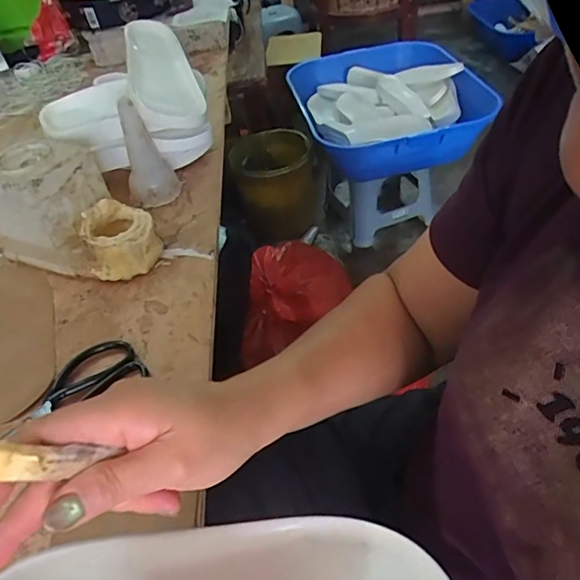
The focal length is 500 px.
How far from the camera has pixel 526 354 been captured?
0.777 feet

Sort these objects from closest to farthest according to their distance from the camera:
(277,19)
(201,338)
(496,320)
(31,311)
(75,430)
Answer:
(75,430), (496,320), (201,338), (31,311), (277,19)

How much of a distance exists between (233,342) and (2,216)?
1.998ft

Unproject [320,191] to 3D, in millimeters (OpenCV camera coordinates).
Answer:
(110, -360, 1827)

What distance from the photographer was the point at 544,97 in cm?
26.2

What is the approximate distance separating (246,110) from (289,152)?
205 millimetres

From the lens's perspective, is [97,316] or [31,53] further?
[31,53]

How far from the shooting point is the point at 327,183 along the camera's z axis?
1.832m

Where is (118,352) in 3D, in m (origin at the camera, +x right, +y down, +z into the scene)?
(-0.171, 0.062, 0.504)

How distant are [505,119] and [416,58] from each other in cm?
148.2

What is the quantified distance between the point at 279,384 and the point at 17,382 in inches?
12.76

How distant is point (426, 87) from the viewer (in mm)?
1497

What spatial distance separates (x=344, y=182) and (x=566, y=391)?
1657mm

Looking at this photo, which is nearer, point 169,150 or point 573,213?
point 573,213

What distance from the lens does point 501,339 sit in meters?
0.252

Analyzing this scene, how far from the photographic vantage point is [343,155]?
1.275 meters

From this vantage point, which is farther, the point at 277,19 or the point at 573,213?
the point at 277,19

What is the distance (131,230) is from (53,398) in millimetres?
206

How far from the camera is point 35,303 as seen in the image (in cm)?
58.4

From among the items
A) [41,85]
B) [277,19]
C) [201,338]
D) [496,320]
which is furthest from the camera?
[277,19]

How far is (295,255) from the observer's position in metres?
1.340

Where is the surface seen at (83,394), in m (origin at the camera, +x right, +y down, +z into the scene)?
(-0.194, 0.098, 0.477)

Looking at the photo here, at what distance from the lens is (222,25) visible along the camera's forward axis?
1.142 meters
